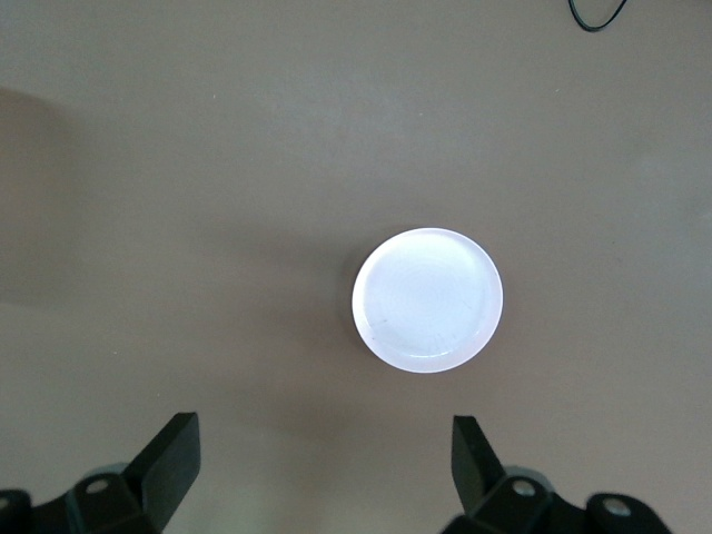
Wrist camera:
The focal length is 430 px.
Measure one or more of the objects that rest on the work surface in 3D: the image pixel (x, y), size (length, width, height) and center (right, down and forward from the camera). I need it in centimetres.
- white plate: [426, 299]; [18.0, 18.0, 1.6]; [8.9, 4.3, 53.9] cm

